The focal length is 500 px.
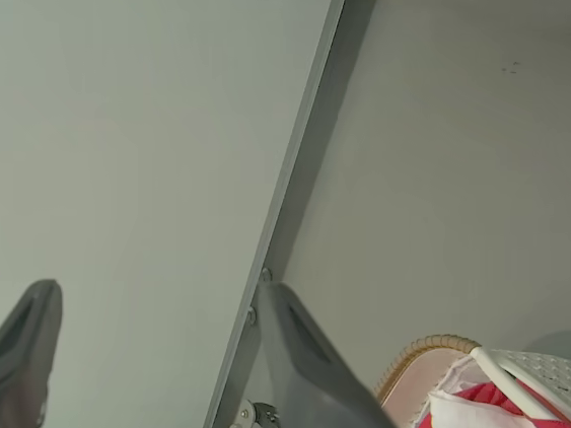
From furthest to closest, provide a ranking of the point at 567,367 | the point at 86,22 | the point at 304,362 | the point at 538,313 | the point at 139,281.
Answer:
the point at 139,281 > the point at 86,22 > the point at 538,313 > the point at 567,367 > the point at 304,362

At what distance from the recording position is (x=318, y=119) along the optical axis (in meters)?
0.868

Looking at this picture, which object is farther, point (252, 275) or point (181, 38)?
point (252, 275)

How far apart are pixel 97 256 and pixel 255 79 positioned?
0.351 metres

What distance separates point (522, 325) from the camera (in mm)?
549

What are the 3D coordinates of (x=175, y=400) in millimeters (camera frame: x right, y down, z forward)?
(-204, 362, 931)

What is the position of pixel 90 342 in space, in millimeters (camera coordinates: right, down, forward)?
(-326, 221, 797)

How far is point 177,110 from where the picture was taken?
2.312 ft

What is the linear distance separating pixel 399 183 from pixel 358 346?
0.761 ft

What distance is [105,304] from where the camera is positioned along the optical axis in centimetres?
77.9

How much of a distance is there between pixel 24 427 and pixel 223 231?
74.4 cm

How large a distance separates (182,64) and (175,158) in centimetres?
13.2

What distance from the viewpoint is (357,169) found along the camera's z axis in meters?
0.780

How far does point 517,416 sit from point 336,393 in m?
0.396

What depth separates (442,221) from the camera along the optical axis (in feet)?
2.113

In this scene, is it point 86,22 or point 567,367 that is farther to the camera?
point 86,22

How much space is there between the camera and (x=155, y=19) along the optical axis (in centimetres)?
64.5

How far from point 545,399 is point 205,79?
53.4cm

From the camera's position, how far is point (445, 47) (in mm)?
666

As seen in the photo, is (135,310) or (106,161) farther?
(135,310)

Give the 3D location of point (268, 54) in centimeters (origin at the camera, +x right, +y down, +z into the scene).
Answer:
(-2.7, -22.2, 73.2)

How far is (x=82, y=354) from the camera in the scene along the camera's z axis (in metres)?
0.800

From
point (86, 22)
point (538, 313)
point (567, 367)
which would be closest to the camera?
point (567, 367)
